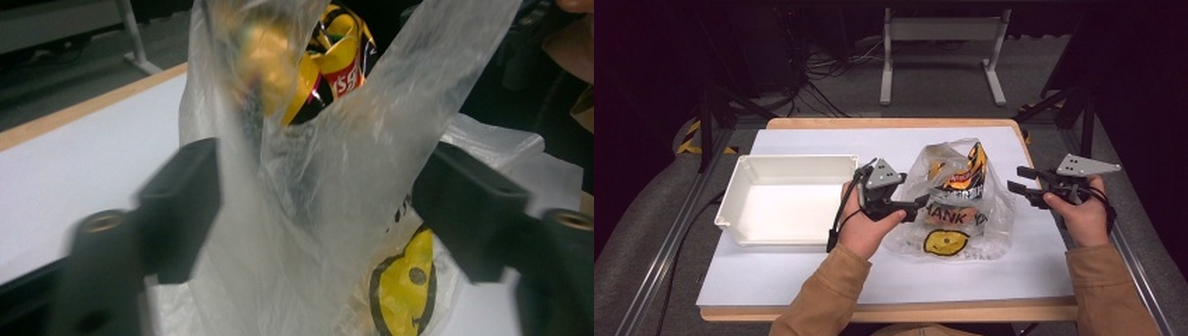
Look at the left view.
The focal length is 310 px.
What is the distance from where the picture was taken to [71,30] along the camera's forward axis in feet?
4.62

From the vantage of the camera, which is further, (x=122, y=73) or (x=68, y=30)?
(x=122, y=73)

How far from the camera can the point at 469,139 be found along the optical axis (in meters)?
0.38

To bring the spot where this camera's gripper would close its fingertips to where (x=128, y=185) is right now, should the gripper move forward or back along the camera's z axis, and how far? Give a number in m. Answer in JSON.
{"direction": "forward", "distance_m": 0.191}

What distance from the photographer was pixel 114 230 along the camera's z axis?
0.07 m

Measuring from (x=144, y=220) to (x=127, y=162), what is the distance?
0.29 m

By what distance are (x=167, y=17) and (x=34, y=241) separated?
241.4cm

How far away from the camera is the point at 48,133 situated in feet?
1.12

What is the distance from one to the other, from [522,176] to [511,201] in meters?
0.35

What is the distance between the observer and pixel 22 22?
125.5 centimetres

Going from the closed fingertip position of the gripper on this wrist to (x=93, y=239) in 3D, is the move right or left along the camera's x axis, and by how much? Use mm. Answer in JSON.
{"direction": "left", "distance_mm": 48}

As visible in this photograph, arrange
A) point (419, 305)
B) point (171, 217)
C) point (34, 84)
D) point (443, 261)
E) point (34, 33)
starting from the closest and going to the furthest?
point (171, 217), point (419, 305), point (443, 261), point (34, 33), point (34, 84)

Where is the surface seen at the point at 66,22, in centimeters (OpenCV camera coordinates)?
(-105.0, -66.2, 137.3)

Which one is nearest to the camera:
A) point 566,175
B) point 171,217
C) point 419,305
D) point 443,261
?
point 171,217

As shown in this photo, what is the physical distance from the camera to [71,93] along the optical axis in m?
1.51

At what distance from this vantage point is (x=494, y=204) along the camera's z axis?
0.238 ft

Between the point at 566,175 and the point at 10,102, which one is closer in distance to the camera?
the point at 566,175

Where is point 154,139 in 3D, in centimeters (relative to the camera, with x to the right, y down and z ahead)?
(-16.4, -3.3, 34.9)

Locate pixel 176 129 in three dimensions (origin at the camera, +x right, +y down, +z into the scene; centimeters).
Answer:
(-14.5, -4.7, 36.6)

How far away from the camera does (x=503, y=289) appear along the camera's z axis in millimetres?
256

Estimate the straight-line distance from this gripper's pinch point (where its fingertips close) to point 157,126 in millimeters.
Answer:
314

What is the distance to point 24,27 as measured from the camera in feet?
4.17

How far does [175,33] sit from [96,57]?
54.0cm

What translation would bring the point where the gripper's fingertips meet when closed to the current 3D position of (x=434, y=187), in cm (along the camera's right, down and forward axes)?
(3.8, 1.0, -1.4)

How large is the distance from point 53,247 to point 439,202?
11.52 inches

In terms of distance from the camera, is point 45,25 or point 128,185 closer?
point 128,185

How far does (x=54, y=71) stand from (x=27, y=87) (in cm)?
17.3
